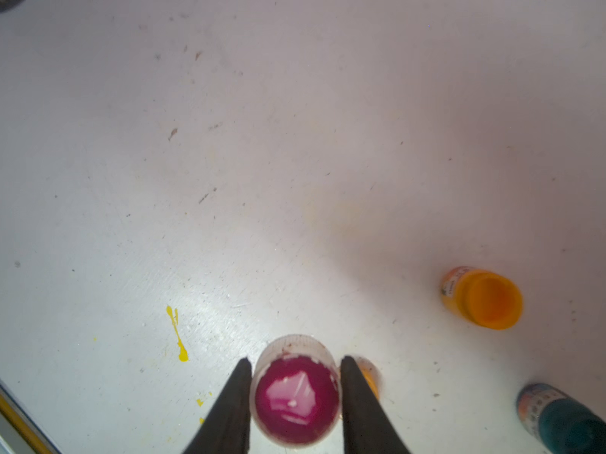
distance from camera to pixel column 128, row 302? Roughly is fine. About 20 centimeters.
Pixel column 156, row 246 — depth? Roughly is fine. About 20 centimeters.
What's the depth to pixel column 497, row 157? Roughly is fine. About 19 centimeters.
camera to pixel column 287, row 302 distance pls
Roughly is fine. About 19 centimeters.
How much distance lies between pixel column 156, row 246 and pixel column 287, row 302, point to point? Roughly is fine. About 11 centimeters.
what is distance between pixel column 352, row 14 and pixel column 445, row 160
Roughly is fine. About 13 centimeters.
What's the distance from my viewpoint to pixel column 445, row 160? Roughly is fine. About 19 centimeters.
